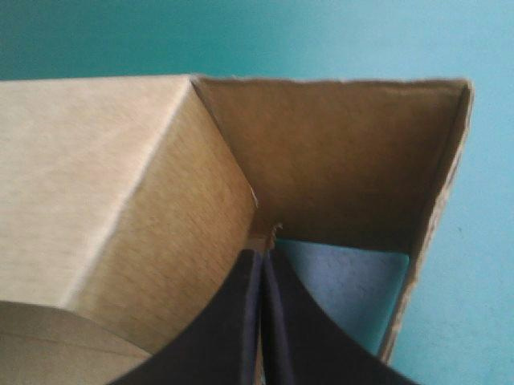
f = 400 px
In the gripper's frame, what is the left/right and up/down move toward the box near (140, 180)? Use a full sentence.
The gripper should go 4.0 cm to the left and 2.4 cm up.
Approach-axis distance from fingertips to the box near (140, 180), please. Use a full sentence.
In the pointing direction, the distance still to close between the jaws and the box near (140, 180) is 2.1 cm.
